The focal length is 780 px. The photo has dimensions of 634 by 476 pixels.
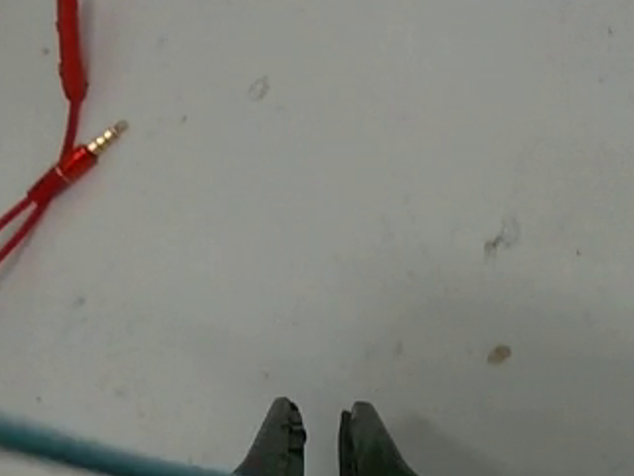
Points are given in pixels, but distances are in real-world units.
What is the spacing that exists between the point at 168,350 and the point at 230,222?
4.0 cm

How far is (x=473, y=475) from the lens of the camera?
166mm

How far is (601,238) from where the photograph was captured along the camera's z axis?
0.172 m

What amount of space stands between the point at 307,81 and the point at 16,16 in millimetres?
138

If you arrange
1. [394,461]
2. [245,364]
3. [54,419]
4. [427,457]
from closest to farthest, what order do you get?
[394,461], [427,457], [245,364], [54,419]

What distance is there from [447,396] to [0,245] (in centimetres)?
16.3

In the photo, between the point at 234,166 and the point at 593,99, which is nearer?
the point at 593,99

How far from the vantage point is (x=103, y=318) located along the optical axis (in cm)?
22.9

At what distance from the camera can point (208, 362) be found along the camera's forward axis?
207 mm

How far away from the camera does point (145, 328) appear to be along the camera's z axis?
22.1cm

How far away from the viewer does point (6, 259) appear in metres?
0.256

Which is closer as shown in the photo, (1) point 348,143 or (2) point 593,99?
(2) point 593,99

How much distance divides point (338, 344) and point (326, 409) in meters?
0.016

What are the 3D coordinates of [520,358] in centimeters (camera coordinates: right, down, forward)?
(4.5, 2.7, 17.1)

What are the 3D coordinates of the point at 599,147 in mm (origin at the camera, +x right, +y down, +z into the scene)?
(65, -21, 180)

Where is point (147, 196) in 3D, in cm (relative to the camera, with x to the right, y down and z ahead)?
(-5.1, -1.2, 23.8)

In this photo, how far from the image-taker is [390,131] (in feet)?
0.680

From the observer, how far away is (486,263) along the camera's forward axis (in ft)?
0.597

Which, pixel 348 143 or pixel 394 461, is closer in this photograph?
pixel 394 461

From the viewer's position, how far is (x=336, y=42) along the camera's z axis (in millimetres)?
226

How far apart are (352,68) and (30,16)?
5.63 inches

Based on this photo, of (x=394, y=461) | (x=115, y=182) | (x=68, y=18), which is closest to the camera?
(x=394, y=461)

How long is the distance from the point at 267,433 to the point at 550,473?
6.9 cm
